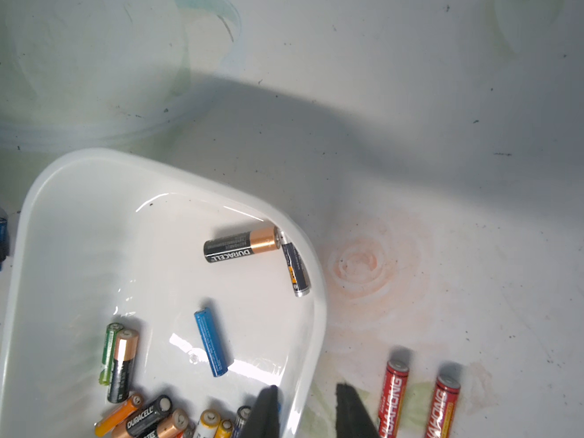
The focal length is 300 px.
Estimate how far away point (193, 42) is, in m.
0.200
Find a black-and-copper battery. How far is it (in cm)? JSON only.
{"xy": [128, 336], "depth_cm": 21.7}
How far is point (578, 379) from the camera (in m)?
0.175
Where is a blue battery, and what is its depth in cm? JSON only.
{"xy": [211, 339], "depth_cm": 20.5}
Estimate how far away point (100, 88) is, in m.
0.216
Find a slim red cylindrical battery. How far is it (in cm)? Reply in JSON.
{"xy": [447, 388], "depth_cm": 17.7}
